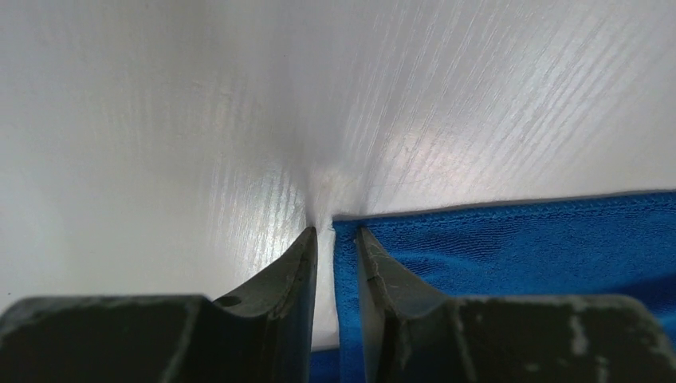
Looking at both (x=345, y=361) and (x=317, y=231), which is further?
(x=345, y=361)

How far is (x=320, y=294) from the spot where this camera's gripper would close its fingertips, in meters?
0.05

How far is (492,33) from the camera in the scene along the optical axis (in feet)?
0.32

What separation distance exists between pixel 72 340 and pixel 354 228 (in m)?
0.12

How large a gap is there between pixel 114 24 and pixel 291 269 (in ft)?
0.27

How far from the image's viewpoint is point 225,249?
0.519ft

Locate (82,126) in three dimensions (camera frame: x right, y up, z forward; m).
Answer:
(-0.085, 0.022, 0.113)

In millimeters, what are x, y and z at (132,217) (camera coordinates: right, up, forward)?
(-87, -10, 143)

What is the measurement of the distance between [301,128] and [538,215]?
4.20 inches

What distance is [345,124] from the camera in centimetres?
11.6

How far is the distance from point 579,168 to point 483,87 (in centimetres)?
5.8

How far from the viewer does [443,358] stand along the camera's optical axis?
3.7cm

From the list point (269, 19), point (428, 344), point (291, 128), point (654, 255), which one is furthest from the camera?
point (654, 255)

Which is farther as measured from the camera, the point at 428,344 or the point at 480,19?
the point at 480,19

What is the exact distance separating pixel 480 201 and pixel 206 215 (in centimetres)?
11.4

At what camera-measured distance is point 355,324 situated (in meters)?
0.20

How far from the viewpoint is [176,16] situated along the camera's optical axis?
0.09 m

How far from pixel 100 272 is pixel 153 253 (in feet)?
0.11

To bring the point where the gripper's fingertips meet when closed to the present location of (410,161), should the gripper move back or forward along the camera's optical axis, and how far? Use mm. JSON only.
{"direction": "back", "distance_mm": 23}

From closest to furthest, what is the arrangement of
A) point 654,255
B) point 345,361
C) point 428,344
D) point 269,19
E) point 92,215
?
1. point 428,344
2. point 269,19
3. point 92,215
4. point 654,255
5. point 345,361

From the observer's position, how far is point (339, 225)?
0.15 meters

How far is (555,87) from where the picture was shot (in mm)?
108

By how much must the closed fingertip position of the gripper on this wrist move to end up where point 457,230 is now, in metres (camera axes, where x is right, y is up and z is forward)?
(0.053, 0.001, 0.001)

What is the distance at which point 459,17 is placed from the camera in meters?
0.09

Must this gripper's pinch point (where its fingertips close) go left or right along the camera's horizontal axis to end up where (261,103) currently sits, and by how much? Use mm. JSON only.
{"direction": "left", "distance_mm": 24}

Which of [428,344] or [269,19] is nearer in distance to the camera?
[428,344]

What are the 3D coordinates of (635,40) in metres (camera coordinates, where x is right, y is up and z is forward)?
(0.086, 0.044, 0.099)
